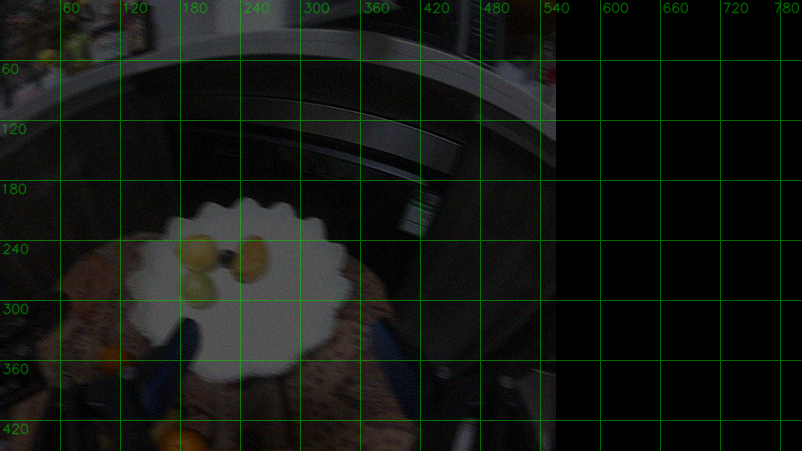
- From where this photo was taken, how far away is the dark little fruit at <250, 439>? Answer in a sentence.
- The range from the camera to the dark little fruit at <250, 439> is 0.183 m.
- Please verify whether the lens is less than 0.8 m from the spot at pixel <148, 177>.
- Yes
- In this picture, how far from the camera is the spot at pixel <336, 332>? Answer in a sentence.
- The spot at pixel <336, 332> is at a depth of 0.302 m.
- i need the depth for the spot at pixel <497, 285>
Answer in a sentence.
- The distance between the lens and the spot at pixel <497, 285> is 0.331 m.
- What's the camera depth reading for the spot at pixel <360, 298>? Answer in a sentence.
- Along the camera's viewing axis, the spot at pixel <360, 298> is 0.342 m out.
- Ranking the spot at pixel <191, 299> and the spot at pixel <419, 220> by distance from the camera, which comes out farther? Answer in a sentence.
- Between the spot at pixel <191, 299> and the spot at pixel <419, 220>, the object deeper in the scene is the spot at pixel <419, 220>.
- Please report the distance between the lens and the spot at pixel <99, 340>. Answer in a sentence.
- The spot at pixel <99, 340> lies at roughly 0.273 m from the camera.
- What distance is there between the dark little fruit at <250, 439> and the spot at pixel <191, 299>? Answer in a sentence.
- The segment joining the dark little fruit at <250, 439> and the spot at pixel <191, 299> has a length of 0.192 m.
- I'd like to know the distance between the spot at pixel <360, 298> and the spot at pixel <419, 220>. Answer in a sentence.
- The spot at pixel <419, 220> lies at a distance from the spot at pixel <360, 298> of about 0.163 m.
